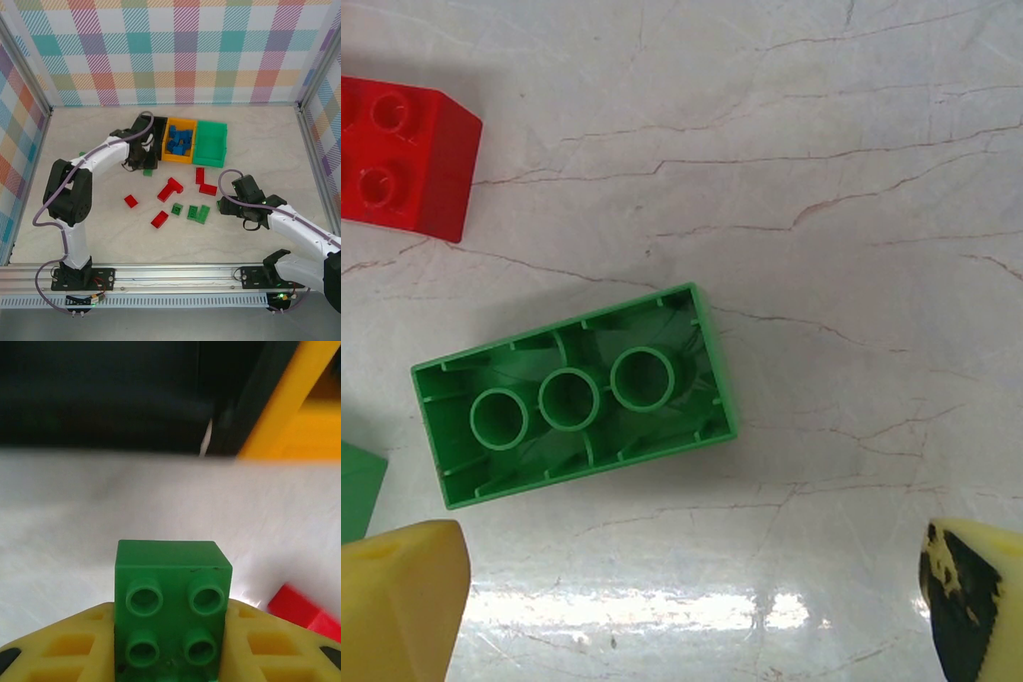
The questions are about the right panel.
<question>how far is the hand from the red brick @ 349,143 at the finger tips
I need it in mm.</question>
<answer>114 millimetres</answer>
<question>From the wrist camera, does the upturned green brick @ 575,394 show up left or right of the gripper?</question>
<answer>left</answer>
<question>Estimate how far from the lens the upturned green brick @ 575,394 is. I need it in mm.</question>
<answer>125 millimetres</answer>
